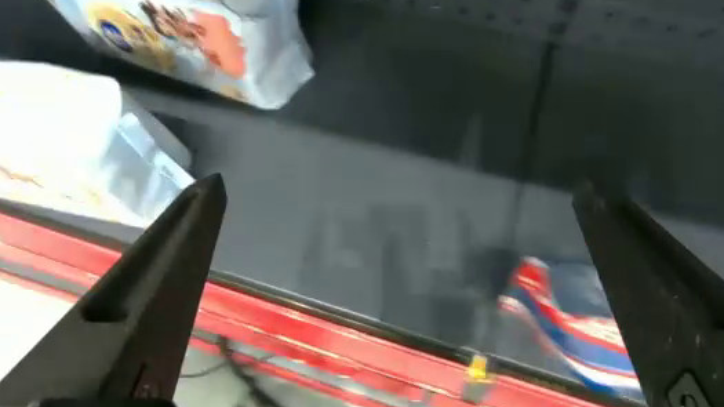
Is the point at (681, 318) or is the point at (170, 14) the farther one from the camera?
point at (170, 14)
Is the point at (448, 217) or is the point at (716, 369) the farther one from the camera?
point at (448, 217)
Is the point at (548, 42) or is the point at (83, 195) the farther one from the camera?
point at (548, 42)
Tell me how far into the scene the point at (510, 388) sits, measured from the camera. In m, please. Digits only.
0.299
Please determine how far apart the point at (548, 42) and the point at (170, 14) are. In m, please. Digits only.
0.327
